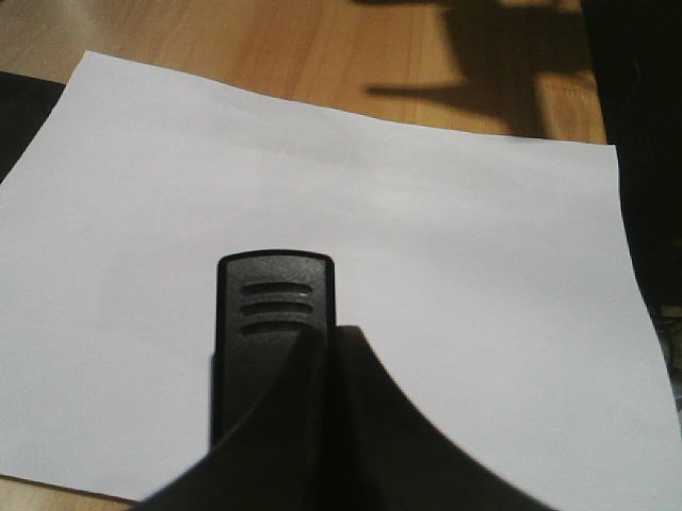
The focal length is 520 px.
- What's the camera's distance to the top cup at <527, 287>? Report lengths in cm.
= no top cup in this image
- Where in the image do you see the paper, and how far from the camera (in cm)?
= <448, 267>, 25.1 centimetres
